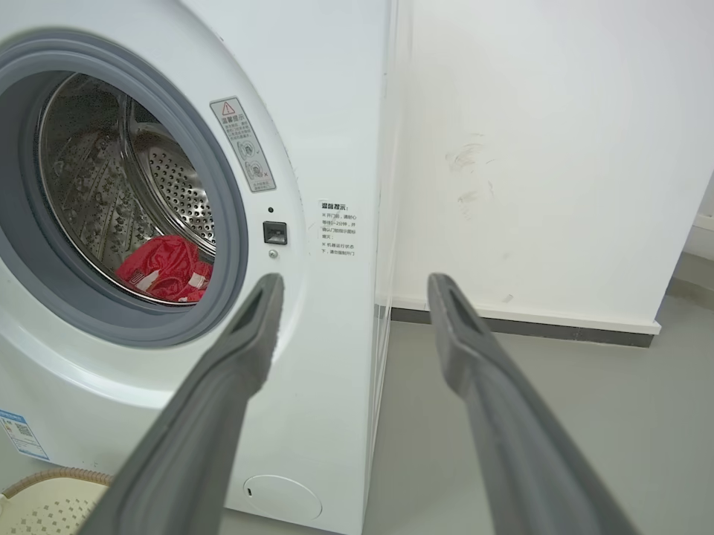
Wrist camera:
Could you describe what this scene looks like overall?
A white front-loading washing machine stands open on a grey floor, with red fabric lying inside its metal drum. A white wall with some smudges is to the right, and part of a pale perforated basket shows at the lower left. Two grey gripper fingers reach into view from the bottom.

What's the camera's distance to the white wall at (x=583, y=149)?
31.3 inches

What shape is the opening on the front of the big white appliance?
The opening is round.

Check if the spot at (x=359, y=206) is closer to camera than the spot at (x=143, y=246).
yes

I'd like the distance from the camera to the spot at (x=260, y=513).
21.6 inches

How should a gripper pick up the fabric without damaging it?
Pinch a fold gently and lift slowly.

